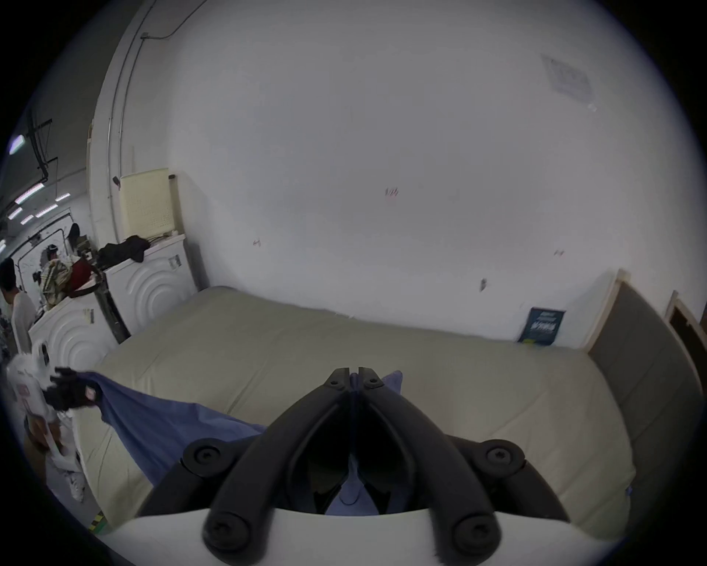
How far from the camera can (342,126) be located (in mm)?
571

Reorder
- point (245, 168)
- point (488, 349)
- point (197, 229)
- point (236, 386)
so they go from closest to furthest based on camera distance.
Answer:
1. point (236, 386)
2. point (488, 349)
3. point (245, 168)
4. point (197, 229)

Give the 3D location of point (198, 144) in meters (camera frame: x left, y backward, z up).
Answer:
(0.903, -0.813, 0.811)

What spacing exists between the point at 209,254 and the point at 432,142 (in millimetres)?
1349

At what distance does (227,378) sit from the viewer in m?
0.513

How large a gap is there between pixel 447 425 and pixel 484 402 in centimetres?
12.8

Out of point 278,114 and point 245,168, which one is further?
point 245,168

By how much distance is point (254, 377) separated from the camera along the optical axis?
530 millimetres

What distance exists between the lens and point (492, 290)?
622 mm

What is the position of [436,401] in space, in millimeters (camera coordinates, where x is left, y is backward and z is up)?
(-209, -449, -298)

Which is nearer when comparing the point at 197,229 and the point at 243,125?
the point at 243,125

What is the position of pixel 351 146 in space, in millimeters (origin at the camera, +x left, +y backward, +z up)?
(6, -595, 453)

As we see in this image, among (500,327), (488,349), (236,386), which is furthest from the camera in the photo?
(500,327)

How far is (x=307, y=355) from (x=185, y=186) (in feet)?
4.478

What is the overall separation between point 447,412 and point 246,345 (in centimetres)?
65.9

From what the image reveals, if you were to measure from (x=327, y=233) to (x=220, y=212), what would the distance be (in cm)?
68.4

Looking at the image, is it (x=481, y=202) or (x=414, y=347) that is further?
(x=414, y=347)

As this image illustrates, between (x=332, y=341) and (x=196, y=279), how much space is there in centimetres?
121.5

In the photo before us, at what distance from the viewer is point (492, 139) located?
42.7 centimetres

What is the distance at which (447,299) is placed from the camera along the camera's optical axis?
69.6 centimetres

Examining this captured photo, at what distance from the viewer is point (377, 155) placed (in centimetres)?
58.2

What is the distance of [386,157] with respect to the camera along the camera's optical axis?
576mm

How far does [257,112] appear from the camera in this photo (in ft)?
2.080
